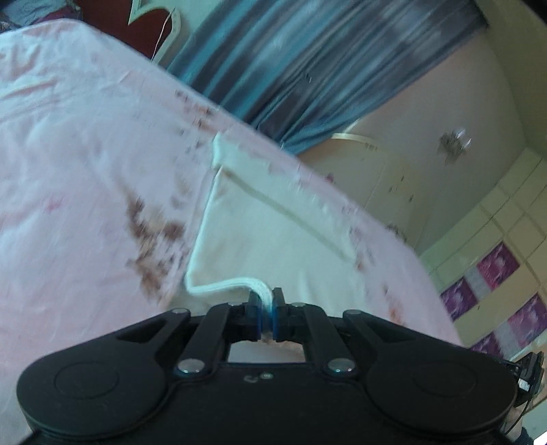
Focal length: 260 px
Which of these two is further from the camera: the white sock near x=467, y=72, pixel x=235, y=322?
white sock not visible
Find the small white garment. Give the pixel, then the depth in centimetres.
x=267, y=233, 39.4 cm
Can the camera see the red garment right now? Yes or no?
no
